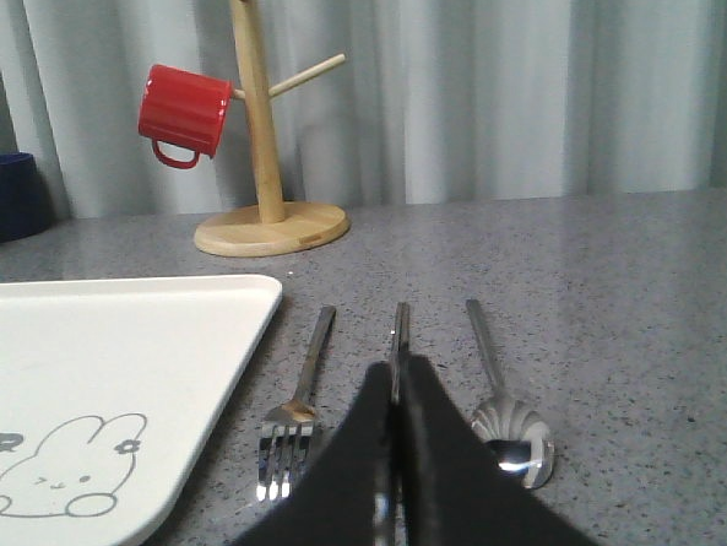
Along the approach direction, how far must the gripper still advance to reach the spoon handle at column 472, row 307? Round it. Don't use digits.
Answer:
twenty-seven centimetres
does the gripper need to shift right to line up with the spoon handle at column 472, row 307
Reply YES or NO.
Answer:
YES
